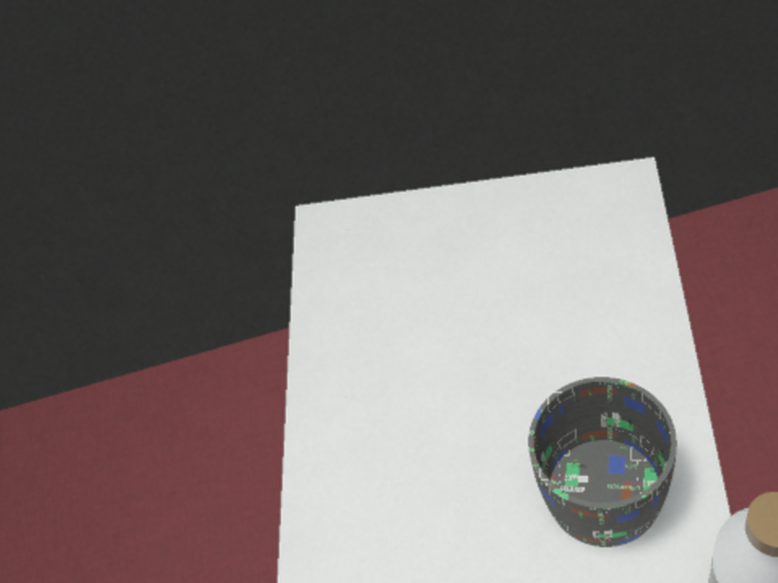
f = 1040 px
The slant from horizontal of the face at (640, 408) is 88°.
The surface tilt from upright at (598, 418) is 6°.
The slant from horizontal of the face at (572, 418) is 86°.
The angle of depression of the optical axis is 53°.
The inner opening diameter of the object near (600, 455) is 84 millimeters.
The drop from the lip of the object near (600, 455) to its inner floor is 72 millimeters.
